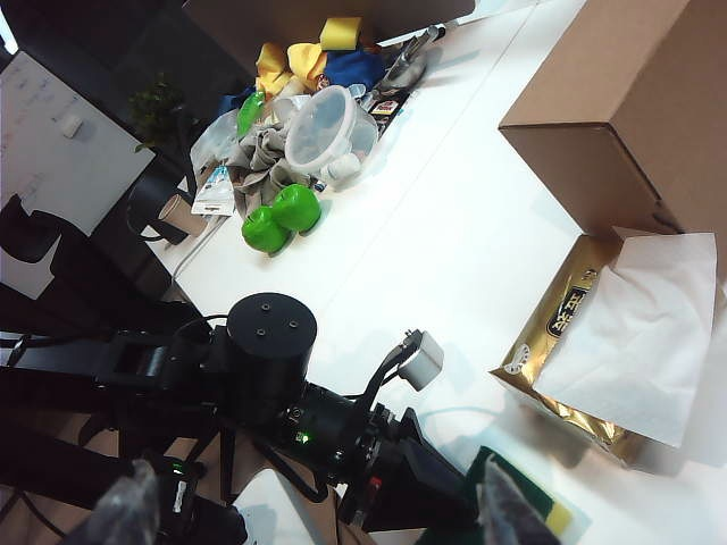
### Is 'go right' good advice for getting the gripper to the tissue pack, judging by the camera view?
yes

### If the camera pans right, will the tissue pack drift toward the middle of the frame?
yes

